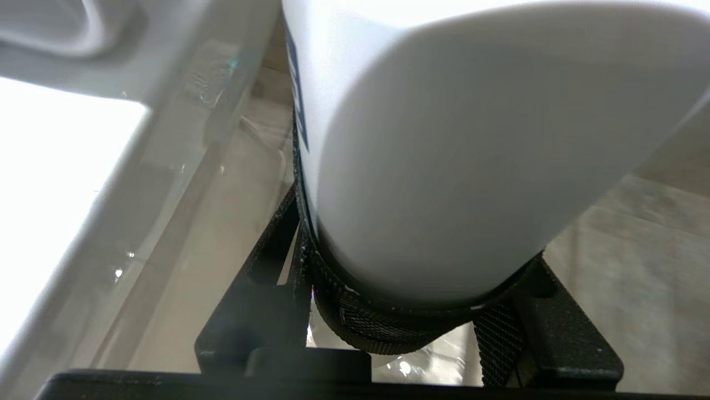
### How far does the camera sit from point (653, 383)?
476 mm

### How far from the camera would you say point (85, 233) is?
113 mm

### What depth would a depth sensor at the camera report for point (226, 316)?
71 mm

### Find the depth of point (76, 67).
114 mm

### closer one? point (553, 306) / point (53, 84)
point (553, 306)

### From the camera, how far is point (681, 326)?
511 mm

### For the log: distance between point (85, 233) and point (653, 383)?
653 mm

